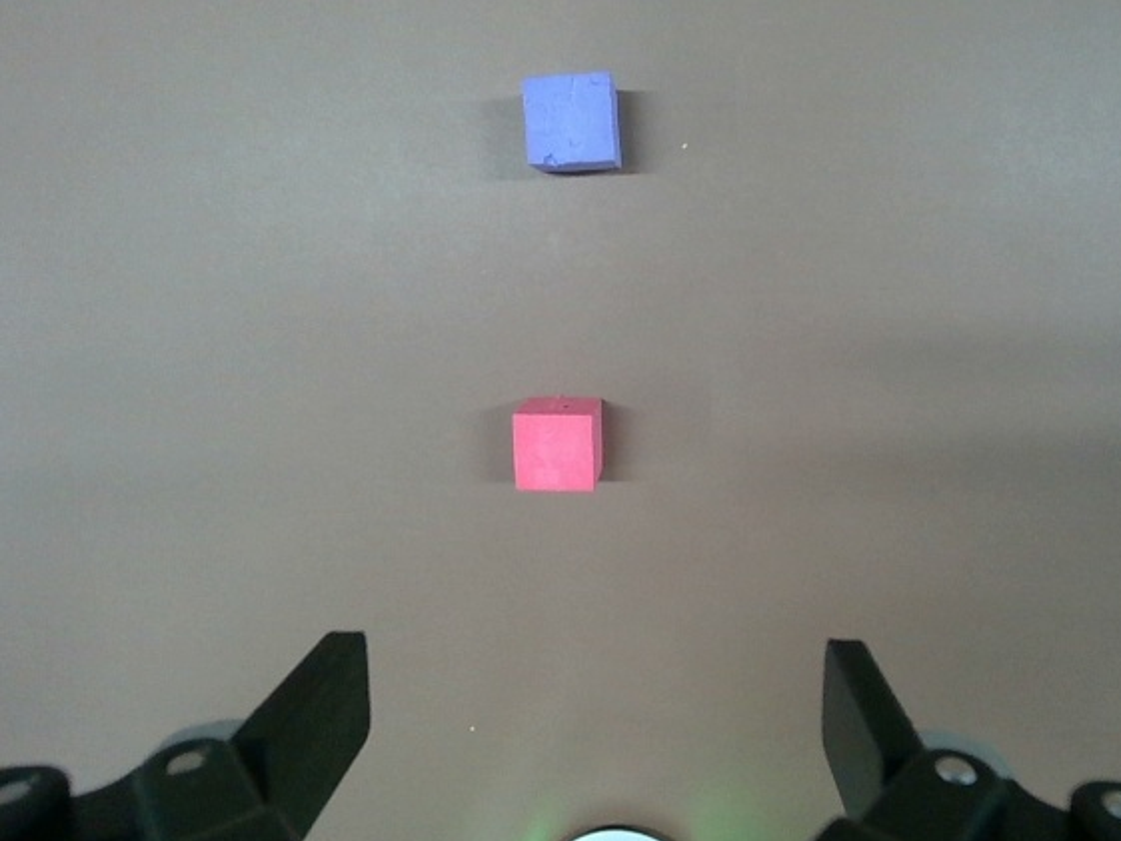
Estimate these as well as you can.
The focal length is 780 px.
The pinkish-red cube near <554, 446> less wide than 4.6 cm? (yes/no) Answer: no
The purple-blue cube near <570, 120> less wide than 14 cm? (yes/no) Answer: yes
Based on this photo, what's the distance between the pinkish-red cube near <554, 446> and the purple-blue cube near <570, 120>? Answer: approx. 23 cm
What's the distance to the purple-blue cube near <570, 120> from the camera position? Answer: approx. 53 cm
